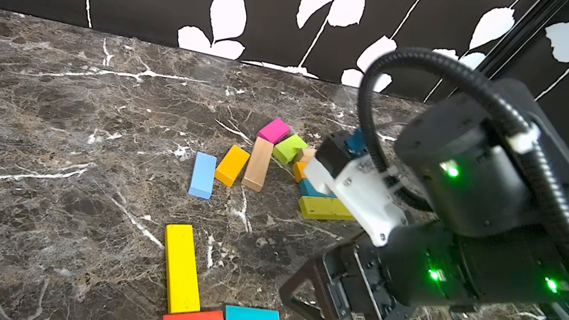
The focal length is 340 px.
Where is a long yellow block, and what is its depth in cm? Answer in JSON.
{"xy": [180, 239], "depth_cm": 37.2}
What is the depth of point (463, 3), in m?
0.721
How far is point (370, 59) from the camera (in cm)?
78.3
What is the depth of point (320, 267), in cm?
25.2
